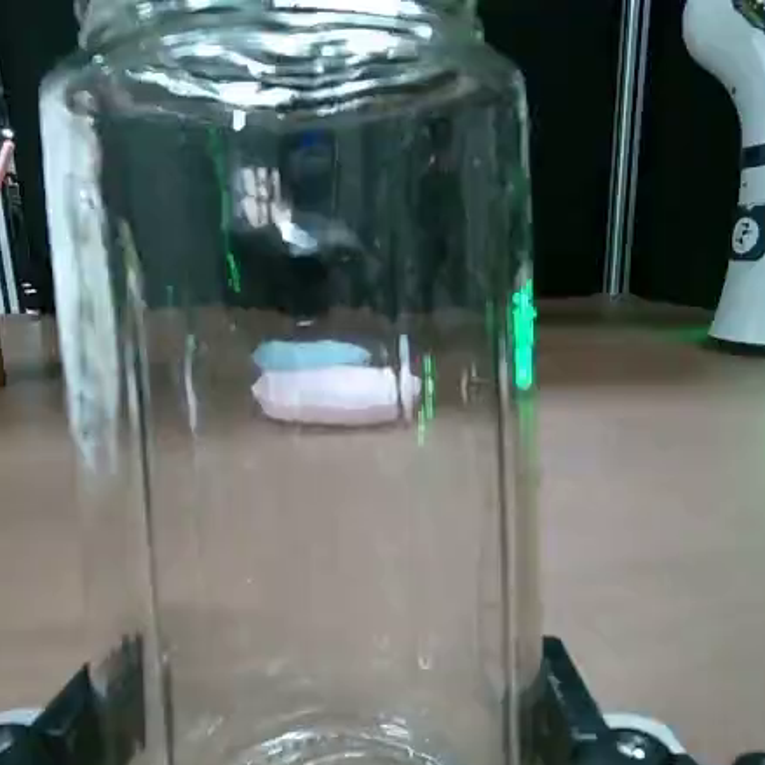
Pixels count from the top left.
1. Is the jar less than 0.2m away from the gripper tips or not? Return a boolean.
true
